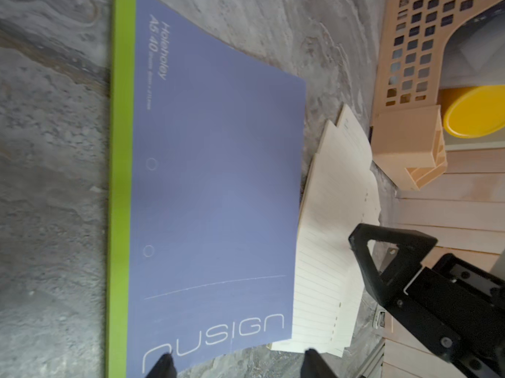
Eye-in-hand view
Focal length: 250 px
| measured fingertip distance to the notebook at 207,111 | 14.2 cm |
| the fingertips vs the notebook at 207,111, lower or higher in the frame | lower |
